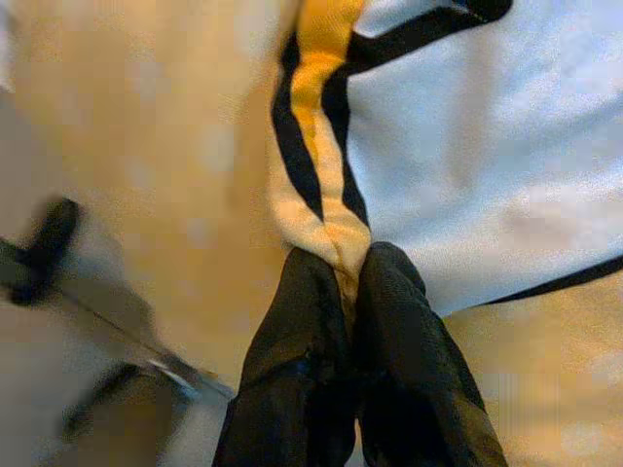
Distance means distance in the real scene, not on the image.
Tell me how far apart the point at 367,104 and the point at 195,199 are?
62mm

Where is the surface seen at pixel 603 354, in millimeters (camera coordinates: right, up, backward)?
(80, -34, -108)

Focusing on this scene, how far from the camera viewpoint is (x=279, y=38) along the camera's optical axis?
0.083 m

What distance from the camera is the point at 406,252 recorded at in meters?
0.099

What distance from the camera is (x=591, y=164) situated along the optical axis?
88 millimetres

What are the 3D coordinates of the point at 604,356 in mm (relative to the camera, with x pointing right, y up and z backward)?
(81, -35, -108)

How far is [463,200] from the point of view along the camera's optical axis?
3.65 inches

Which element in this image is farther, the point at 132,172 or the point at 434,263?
the point at 132,172

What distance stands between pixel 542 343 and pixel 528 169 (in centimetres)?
5.3

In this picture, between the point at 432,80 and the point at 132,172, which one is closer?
the point at 432,80

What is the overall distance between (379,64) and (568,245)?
6.2cm

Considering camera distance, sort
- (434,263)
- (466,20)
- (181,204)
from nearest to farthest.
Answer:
(466,20) < (434,263) < (181,204)

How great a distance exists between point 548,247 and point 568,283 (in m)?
0.014

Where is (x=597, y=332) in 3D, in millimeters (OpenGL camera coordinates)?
(77, -27, -105)

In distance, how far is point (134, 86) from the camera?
0.104m

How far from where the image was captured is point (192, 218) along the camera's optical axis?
0.124m

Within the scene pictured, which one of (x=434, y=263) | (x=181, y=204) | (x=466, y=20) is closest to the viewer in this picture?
(x=466, y=20)

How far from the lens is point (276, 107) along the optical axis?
8.6 cm

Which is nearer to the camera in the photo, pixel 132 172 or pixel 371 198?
pixel 371 198

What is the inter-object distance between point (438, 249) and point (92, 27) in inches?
4.03

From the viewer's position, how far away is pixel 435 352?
0.063m

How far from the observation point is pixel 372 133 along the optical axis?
0.085m
